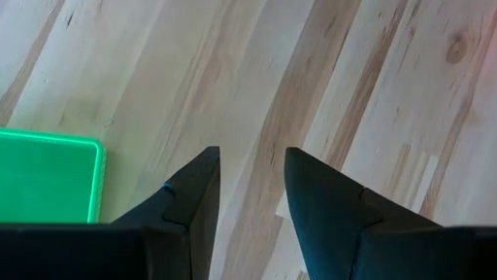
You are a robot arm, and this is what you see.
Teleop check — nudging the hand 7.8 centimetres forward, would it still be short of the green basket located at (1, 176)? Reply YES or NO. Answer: YES.
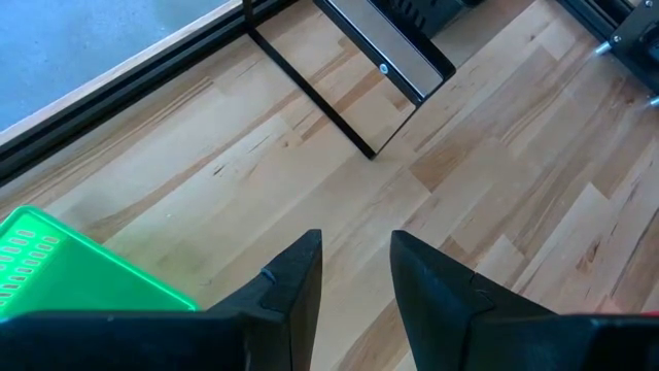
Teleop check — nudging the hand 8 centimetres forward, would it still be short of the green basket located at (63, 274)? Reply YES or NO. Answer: YES.
